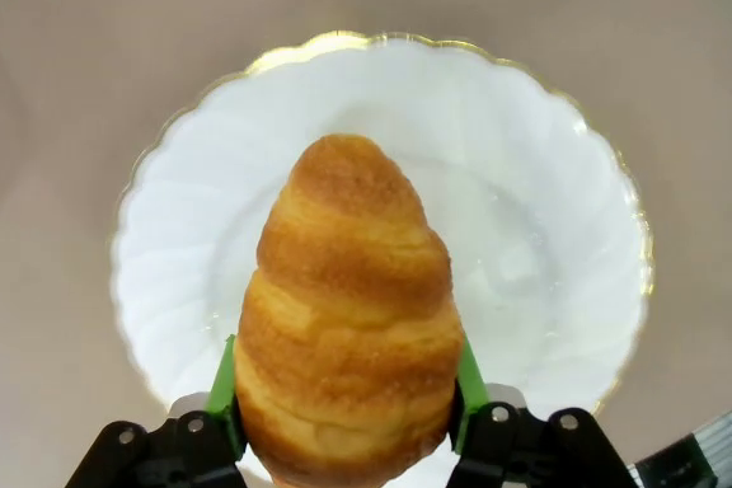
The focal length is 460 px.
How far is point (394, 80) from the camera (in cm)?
13.4
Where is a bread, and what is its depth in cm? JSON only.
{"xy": [345, 311], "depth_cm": 9.9}
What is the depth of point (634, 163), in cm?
14.6
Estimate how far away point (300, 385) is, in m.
0.099
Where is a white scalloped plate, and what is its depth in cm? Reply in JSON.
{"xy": [554, 235], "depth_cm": 15.1}
